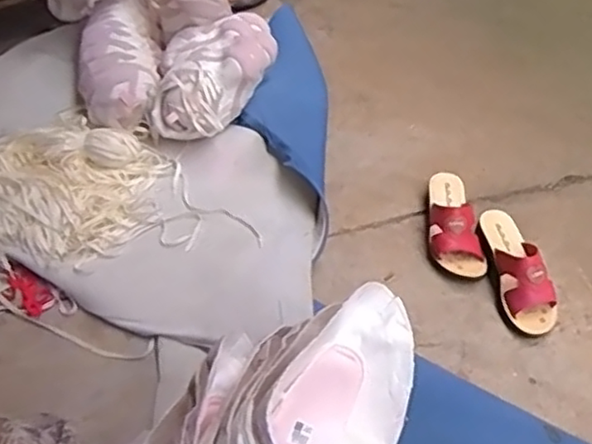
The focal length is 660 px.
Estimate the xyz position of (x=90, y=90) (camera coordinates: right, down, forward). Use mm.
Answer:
(-378, -242, 1206)

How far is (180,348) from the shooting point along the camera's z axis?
1003mm

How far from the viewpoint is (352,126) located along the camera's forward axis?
1.327 m

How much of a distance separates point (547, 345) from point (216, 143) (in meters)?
0.678

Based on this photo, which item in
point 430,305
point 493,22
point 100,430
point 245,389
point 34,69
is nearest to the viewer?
point 245,389

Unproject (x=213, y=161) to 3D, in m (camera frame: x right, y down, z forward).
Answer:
(-0.154, -0.113, 1.221)

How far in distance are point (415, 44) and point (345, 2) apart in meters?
0.242

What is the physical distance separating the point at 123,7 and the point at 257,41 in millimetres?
283

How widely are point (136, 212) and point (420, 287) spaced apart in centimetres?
50.7

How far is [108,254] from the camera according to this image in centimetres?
108.9

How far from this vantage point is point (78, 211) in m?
1.121

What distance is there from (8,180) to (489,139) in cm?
91.3

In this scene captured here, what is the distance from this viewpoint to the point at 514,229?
1.114 meters

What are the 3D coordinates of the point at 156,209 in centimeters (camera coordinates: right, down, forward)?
(-24.7, -2.3, 115.9)

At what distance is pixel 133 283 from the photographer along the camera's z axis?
3.468 feet

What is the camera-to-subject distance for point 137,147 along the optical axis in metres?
1.217

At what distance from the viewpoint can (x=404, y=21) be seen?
5.325 ft

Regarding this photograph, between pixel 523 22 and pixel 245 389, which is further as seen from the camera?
pixel 523 22

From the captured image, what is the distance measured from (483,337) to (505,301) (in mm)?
67

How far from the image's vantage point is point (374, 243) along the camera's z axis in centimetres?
115.2

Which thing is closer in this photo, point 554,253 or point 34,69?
point 554,253

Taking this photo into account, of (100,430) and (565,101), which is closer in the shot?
(100,430)

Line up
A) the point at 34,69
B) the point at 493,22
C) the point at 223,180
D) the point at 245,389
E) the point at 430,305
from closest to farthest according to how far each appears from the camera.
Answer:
the point at 245,389, the point at 430,305, the point at 223,180, the point at 34,69, the point at 493,22
